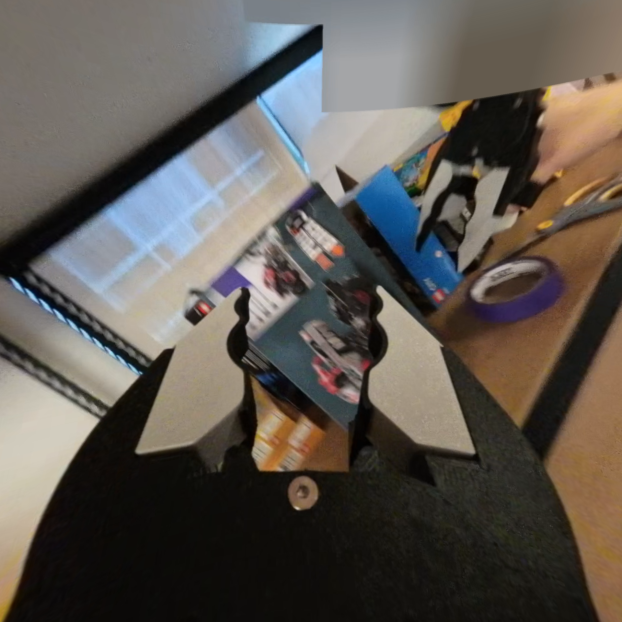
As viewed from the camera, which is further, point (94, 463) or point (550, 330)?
point (550, 330)

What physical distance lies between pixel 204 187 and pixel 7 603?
1016 mm

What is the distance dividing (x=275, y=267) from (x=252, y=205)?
60.8 cm

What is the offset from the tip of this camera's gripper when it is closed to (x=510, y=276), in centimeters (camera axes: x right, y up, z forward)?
(27.3, 3.3, 20.4)

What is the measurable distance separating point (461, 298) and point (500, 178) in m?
0.202

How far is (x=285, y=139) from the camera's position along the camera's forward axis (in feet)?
2.636

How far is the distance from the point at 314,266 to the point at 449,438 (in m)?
0.186

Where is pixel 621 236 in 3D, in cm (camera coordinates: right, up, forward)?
(35.3, 8.4, 29.7)

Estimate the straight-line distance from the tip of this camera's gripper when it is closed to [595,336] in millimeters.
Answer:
330

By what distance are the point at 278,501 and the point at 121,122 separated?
2.317ft

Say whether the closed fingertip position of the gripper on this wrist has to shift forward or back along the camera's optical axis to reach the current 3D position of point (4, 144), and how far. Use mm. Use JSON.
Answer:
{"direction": "forward", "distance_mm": 224}

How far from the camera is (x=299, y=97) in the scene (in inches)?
31.40

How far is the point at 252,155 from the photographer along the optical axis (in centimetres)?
74.5

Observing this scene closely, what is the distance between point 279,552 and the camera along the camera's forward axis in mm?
43

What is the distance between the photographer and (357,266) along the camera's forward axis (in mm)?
241

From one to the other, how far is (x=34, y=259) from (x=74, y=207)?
0.135 meters

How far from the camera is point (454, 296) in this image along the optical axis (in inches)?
16.41

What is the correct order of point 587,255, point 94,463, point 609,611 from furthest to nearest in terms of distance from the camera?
point 587,255 → point 609,611 → point 94,463

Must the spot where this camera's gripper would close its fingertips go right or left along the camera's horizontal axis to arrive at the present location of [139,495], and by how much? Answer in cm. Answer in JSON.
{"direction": "left", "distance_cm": 3.4}

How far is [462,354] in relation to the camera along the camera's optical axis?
1.063 ft

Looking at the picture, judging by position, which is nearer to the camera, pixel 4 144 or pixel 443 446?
pixel 443 446

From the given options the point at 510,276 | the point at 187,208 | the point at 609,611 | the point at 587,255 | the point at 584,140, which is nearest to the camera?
the point at 609,611

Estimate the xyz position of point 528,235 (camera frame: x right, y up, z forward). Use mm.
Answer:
(334, 117, 401)

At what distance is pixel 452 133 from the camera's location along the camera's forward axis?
271mm

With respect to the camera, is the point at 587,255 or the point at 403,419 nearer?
the point at 403,419

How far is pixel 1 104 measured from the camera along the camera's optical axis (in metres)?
0.335

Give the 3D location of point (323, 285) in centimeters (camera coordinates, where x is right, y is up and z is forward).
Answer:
(1.2, 2.3, 23.8)
